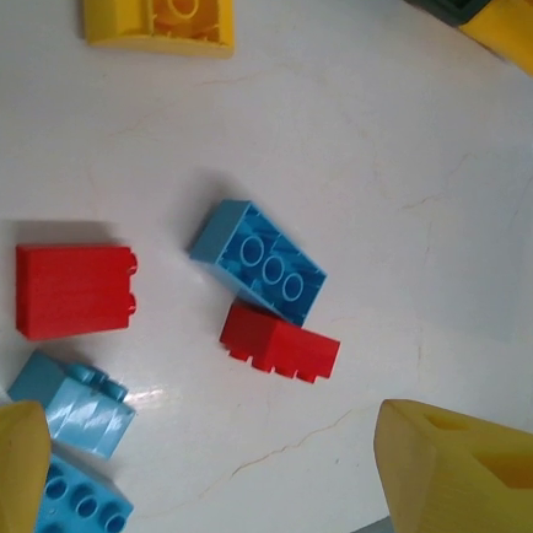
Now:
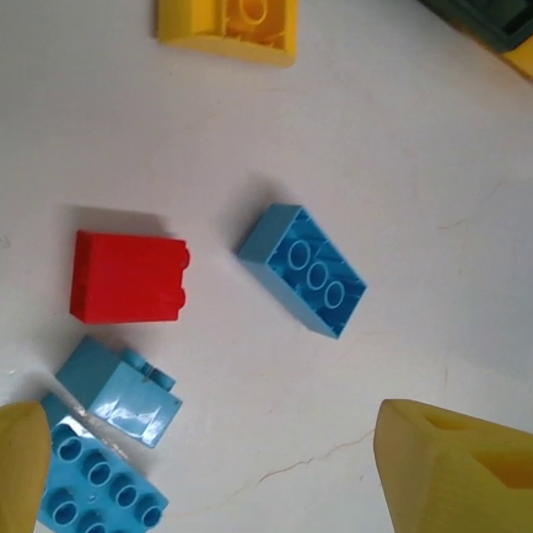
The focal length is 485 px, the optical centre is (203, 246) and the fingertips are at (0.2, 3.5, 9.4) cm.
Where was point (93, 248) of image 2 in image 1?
[33, 264]
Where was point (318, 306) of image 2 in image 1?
[276, 300]
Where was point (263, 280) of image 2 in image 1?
[218, 277]
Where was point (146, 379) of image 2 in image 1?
[95, 392]
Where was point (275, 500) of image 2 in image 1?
[249, 492]
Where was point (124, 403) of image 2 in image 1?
[73, 418]
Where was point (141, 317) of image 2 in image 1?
[90, 328]
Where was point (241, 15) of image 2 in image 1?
[170, 10]
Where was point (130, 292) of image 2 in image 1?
[75, 305]
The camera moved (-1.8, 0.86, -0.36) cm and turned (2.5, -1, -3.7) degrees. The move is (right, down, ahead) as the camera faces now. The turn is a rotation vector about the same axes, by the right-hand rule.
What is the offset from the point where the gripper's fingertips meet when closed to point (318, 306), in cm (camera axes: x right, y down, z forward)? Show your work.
Match in image 1: (276, 300)
Lens distortion: small
Corrected for the turn = (276, 300) rotated by (-2.5, 1, 3.7) degrees = (281, 327)
Shift in x = 281 − 318 = -37 px
Pixels from centre = 281 − 203 = 78 px
Depth = (focal length × move right − pixels from centre × move ahead) / shift = (485 × (-1.8) − 78 × (-0.36)) / (-37) = (-873 − (-28.08)) / (-37) = -844.92 / (-37) = 22.8 cm
Right of the camera = (x − centre x) × depth / focal length = (318 − 203) × 22.8 / 485 = 5.4 cm
Down from the camera = (y − centre y) × depth / focal length = (306 − 246) × 22.8 / 485 = 2.8 cm
Offset = (right, down, depth) − fingertips = (5.4, 2.8, 22.8) − (0.2, 3.5, 9.4) = (5.2, -0.7, 13.4) cm
If I closed now, would that point be between the fingertips? no
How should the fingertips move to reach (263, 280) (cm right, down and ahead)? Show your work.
Match in image 1: (218, 277)
Lens distortion: small
Corrected for the turn = (218, 277) rotated by (-2.5, 1, 3.7) degrees = (224, 300)
Shift in x = 224 − 263 = -39 px
Pixels from centre = 224 − 203 = 21 px
Depth = (focal length × move right − pixels from centre × move ahead) / shift = (485 × (-1.8) − 21 × (-0.36)) / (-39) = (-873 − (-7.56)) / (-39) = -865.44 / (-39) = 22.2 cm
Right of the camera = (x − centre x) × depth / focal length = (263 − 203) × 22.2 / 485 = 2.7 cm
Down from the camera = (y − centre y) × depth / focal length = (280 − 246) × 22.2 / 485 = 1.6 cm
Offset = (right, down, depth) − fingertips = (2.7, 1.6, 22.2) − (0.2, 3.5, 9.4) = (2.5, -1.9, 12.8) cm
If I closed now, would that point be between the fingertips? no
